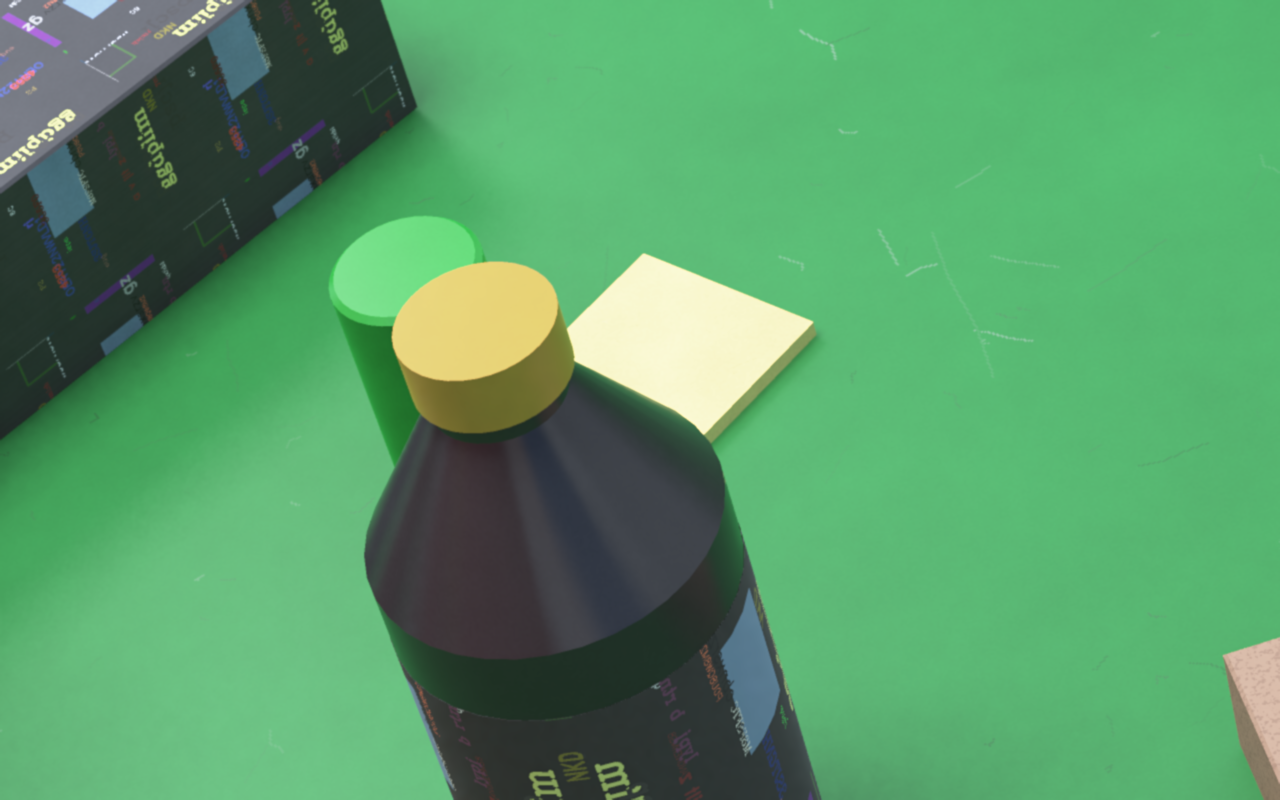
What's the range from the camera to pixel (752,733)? 77.5 cm
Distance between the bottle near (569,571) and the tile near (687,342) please 22.8 cm
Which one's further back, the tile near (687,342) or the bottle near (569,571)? the tile
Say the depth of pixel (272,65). 100.5 cm
